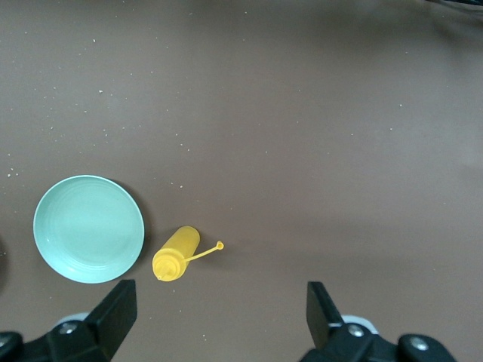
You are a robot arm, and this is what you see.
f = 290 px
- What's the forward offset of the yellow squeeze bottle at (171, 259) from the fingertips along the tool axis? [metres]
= 0.233
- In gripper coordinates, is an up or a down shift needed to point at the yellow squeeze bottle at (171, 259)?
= down
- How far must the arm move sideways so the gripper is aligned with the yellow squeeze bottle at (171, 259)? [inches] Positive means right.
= -3.4
